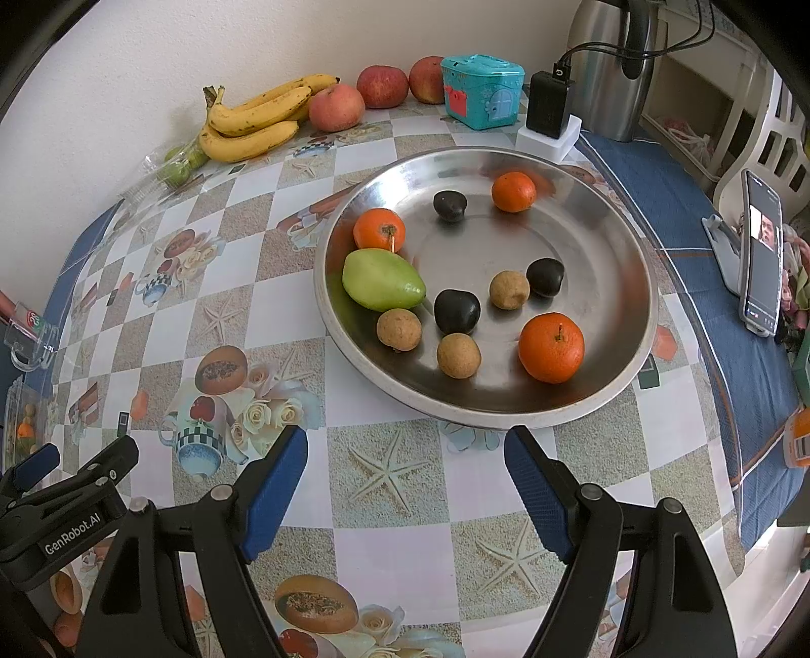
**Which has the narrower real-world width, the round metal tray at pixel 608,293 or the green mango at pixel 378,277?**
the green mango

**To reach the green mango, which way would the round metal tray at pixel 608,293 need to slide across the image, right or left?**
left

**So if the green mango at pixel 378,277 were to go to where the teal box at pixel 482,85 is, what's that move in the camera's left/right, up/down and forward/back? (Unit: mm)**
98 mm to the right, 237 mm up, 56 mm forward

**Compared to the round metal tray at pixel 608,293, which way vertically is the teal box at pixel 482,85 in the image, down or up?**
up

